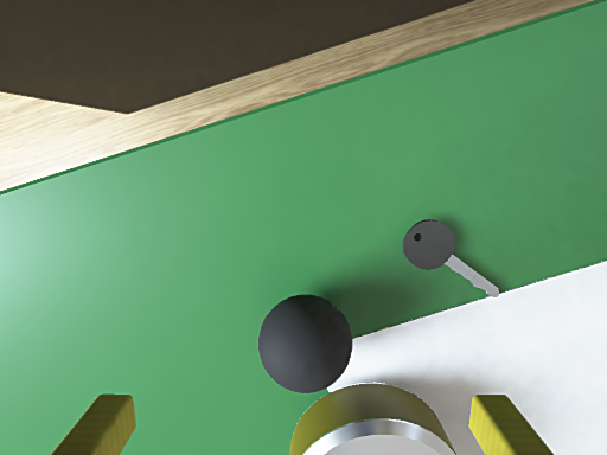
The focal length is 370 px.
Of the pair pixel [276, 411] and the ball @ [305, 344], the one farther out is pixel [276, 411].
The range from the camera to the key @ [440, 252] is 17.7 cm.
Comparing pixel [423, 128] and pixel [462, 428], the more distant object is pixel [462, 428].
Checking pixel [257, 177] against pixel [18, 448], the one with less depth is pixel [257, 177].
